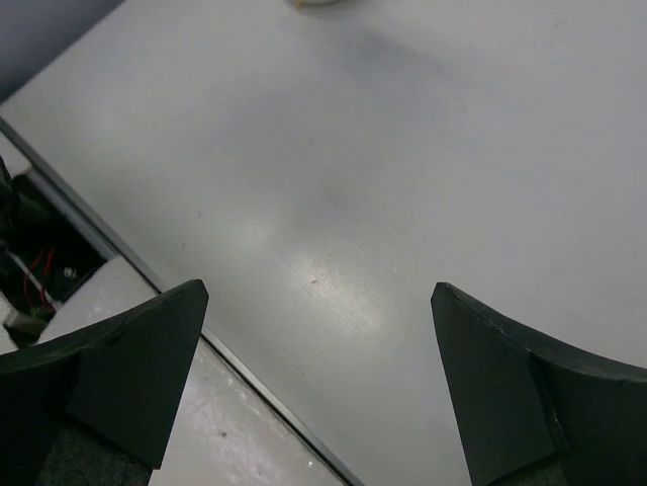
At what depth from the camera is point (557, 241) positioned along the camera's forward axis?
39.4 centimetres

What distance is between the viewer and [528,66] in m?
0.475

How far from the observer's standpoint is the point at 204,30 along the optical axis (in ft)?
1.903

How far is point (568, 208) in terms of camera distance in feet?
1.326

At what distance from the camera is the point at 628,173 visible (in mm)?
408

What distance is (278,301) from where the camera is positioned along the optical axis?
41.5 centimetres

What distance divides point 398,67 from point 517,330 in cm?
47.5

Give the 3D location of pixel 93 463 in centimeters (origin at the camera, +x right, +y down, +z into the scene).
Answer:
(-5.0, 4.7, 8.2)

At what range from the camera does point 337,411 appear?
36.8 cm

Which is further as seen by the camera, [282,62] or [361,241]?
[282,62]

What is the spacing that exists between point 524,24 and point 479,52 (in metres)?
0.071

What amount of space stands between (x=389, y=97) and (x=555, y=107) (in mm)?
190

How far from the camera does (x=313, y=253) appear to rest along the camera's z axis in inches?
16.85

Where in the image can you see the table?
[404,152]

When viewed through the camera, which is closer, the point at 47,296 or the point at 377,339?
the point at 377,339

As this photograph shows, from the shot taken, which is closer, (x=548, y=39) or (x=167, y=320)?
(x=167, y=320)

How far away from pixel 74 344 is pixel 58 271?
456mm

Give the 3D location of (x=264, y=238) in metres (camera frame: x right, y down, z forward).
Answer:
(-0.076, -0.002, 0.443)
